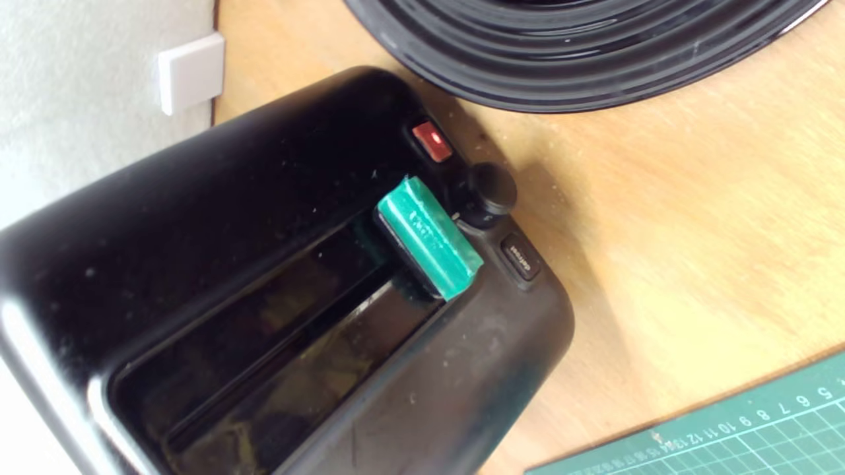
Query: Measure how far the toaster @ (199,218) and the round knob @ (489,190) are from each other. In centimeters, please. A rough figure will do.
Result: 15 cm.
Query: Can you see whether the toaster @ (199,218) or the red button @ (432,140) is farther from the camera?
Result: The red button.
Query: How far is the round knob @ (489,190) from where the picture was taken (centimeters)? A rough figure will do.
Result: 28 cm.
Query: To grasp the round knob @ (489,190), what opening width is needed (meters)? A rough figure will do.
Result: 0.03 m.
